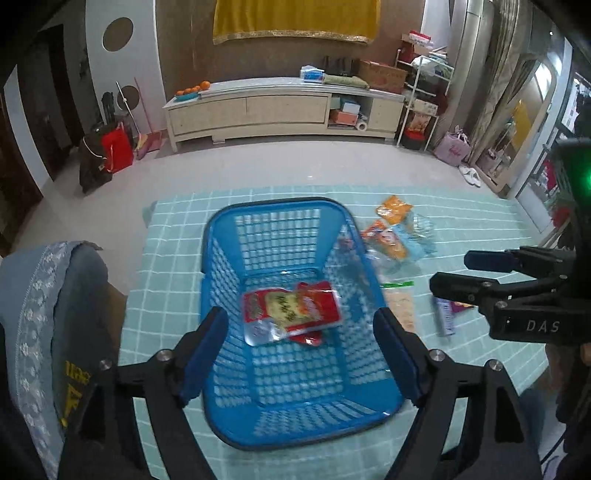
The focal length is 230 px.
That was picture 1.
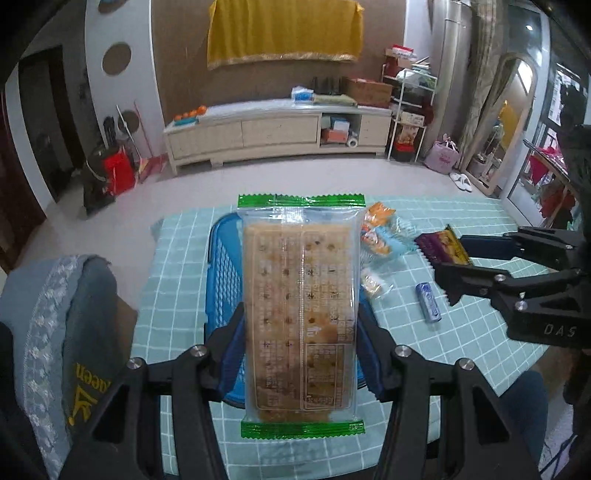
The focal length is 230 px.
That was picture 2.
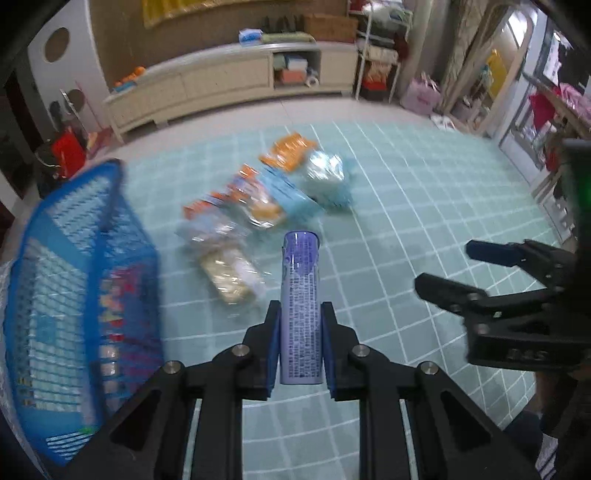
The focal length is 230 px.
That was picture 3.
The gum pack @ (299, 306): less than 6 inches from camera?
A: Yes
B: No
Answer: A
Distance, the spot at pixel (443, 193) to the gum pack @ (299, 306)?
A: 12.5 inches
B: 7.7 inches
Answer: A
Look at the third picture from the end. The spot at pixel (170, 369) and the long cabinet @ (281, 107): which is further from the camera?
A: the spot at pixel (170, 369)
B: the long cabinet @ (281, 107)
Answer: B
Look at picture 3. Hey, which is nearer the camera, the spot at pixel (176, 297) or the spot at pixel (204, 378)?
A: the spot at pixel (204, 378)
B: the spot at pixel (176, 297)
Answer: A
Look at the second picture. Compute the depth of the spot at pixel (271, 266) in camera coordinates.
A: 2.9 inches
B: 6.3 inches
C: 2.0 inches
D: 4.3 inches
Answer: D
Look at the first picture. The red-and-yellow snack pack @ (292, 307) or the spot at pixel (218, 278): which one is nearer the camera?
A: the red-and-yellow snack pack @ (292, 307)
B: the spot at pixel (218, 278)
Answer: B
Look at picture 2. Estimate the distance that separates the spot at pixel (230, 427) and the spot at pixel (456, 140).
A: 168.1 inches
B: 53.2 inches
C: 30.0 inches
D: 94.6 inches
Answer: D
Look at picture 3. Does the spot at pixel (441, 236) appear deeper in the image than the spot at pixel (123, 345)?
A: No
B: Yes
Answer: B
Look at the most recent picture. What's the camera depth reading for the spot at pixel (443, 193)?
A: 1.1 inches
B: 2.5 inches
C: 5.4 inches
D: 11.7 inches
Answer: D
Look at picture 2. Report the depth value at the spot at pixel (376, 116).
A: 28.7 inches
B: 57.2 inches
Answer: B
